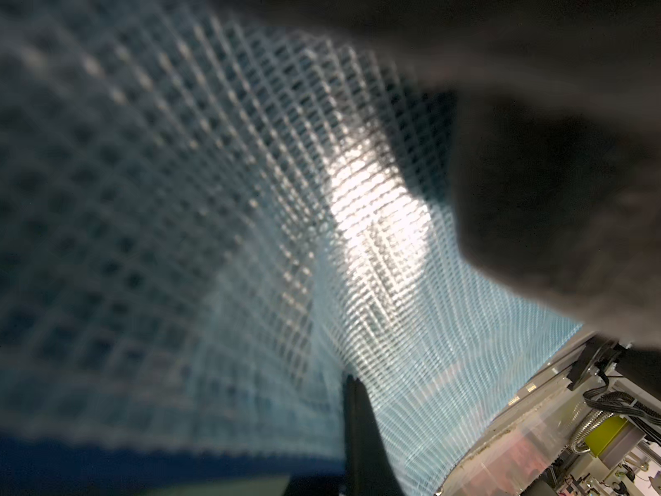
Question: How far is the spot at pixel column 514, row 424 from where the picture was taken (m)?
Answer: 0.235

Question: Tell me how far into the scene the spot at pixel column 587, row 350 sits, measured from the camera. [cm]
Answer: 26.6

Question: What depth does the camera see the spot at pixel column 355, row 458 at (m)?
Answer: 0.064

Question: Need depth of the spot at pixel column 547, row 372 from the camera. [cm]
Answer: 23.3

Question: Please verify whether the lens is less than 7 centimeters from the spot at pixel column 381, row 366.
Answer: no

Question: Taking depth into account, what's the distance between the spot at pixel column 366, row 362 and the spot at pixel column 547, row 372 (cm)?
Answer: 23.2

